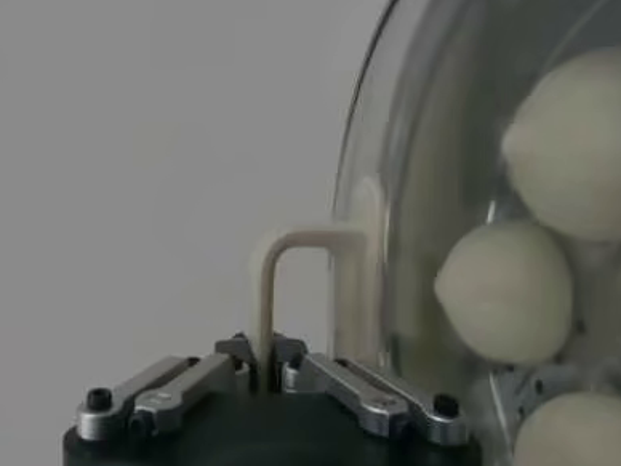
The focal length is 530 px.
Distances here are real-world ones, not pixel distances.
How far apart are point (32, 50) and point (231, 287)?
281 millimetres

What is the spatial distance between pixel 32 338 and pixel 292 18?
38.4 centimetres

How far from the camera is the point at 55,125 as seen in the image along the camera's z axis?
447 millimetres

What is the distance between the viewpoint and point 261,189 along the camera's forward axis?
49.0 cm

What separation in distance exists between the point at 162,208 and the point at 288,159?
0.127 meters

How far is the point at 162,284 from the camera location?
484 mm

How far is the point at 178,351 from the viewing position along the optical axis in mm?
491

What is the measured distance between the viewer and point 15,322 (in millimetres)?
468

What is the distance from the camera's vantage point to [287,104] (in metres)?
0.483

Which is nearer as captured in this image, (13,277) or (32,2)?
(32,2)

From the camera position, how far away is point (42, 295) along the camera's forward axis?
46.9 centimetres

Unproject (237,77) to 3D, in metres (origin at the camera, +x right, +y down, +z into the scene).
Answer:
(-0.067, -0.142, 0.472)

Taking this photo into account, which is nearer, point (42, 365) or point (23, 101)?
point (23, 101)

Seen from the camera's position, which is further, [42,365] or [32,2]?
[42,365]

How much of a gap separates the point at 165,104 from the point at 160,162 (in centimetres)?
5.3

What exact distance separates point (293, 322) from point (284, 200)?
0.116m

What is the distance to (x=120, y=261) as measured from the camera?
1.565 ft

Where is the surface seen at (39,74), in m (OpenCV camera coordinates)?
(-0.243, -0.142, 0.438)

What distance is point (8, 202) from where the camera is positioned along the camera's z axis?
452mm

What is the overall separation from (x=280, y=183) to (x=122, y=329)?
203 mm

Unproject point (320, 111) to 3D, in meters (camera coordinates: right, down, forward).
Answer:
(0.008, -0.112, 0.488)
